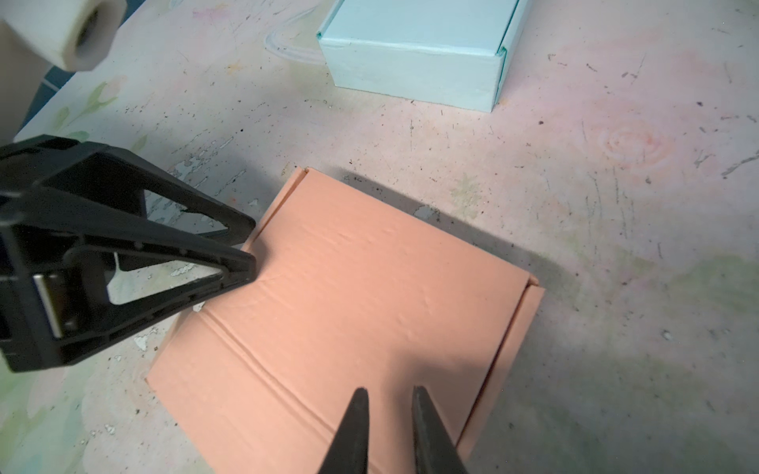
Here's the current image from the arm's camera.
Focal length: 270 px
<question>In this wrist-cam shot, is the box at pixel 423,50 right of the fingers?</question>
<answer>yes</answer>
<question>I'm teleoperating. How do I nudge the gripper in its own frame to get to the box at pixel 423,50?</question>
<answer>right 30 millimeters / up 120 millimeters / forward 171 millimeters</answer>
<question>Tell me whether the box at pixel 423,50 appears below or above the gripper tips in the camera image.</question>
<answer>above</answer>
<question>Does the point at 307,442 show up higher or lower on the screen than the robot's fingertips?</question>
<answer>lower</answer>
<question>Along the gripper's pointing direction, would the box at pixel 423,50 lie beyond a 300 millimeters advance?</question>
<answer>no</answer>
